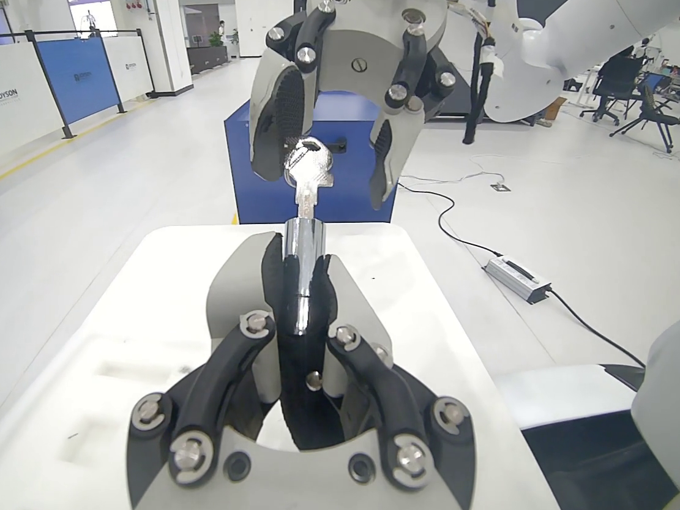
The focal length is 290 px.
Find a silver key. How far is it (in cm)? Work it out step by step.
Position in the image: (308, 165)
Endpoints: (286, 178), (333, 176)
Apparent span = sqrt((333 - 286)**2 + (178 - 176)**2) = 47 px
Physical span ~ 2.4 cm
Depth = focal length * physical span / apparent span = 290 * 2.4 / 47 = 14.8 cm
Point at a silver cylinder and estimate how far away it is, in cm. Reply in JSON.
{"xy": [306, 241], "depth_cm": 12.7}
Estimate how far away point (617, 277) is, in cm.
146.6
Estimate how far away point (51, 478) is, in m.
0.259
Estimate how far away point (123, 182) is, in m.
2.405
